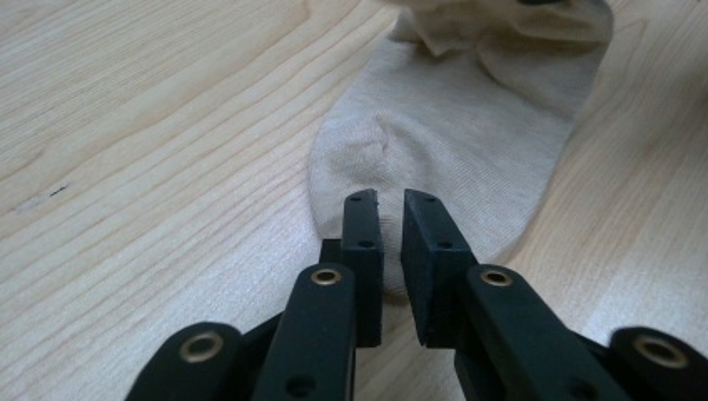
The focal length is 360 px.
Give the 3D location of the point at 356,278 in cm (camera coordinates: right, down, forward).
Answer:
(0.1, 1.6, 7.4)

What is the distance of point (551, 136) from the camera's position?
11.7 centimetres

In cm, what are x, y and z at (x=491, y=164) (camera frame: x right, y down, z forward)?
(4.2, -1.1, 10.8)

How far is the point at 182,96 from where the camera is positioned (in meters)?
0.146

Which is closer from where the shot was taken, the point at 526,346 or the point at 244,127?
the point at 526,346

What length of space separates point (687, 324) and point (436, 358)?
7.1 centimetres

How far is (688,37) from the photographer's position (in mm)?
165

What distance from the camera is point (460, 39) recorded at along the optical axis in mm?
148

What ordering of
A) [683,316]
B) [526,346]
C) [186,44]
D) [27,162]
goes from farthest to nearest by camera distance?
[186,44]
[27,162]
[683,316]
[526,346]

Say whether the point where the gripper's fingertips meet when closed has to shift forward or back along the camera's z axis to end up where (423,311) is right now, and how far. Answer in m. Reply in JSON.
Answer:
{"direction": "back", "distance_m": 0.036}

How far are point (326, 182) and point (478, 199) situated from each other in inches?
1.70

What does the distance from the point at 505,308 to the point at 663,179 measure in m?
0.109

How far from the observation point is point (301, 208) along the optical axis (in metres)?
0.112

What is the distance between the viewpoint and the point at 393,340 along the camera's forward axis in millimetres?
97

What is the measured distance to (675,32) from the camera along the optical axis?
0.167 m

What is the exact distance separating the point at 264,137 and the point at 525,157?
90 millimetres

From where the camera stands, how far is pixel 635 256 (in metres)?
0.111

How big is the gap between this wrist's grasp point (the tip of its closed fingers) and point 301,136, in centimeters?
4.8

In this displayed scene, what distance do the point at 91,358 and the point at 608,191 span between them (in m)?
0.166

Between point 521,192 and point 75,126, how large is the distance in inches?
6.36

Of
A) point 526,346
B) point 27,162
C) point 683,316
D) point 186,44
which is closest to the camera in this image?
point 526,346

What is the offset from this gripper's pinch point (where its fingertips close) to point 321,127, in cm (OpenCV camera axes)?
(-2.2, -3.3, 2.1)

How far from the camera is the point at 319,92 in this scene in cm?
14.7

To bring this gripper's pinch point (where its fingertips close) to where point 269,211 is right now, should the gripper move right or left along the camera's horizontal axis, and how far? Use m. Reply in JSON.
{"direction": "left", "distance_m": 0.038}

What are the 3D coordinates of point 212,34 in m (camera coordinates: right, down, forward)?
(-0.065, -0.077, 0.167)

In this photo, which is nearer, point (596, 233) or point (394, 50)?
point (596, 233)

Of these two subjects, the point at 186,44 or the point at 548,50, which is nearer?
the point at 548,50
